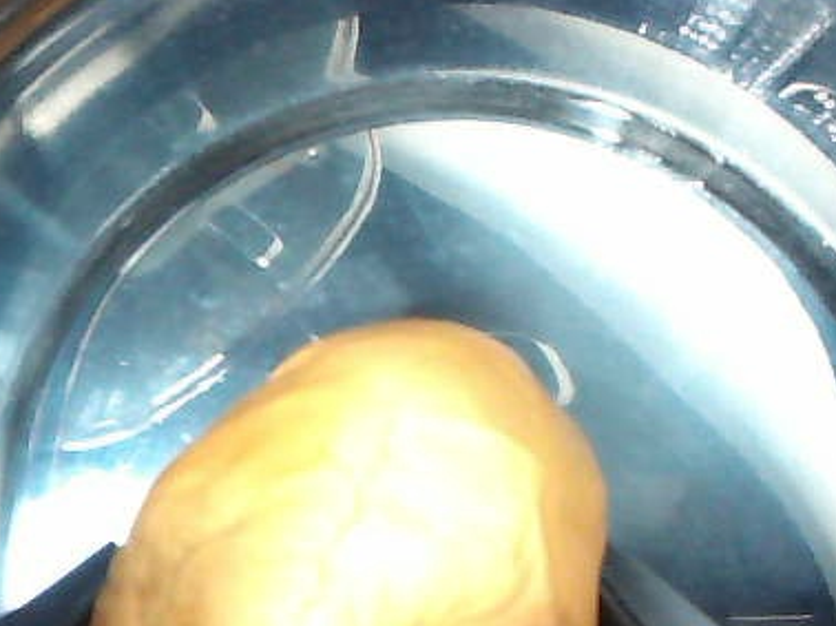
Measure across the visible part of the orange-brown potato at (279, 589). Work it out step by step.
Physical size ≈ 4.5 cm
Edge pixels: (102, 589), (598, 589)
Apparent size = 598 - 102 = 496 px
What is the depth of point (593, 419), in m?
0.145
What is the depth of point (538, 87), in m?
0.144
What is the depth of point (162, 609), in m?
0.082
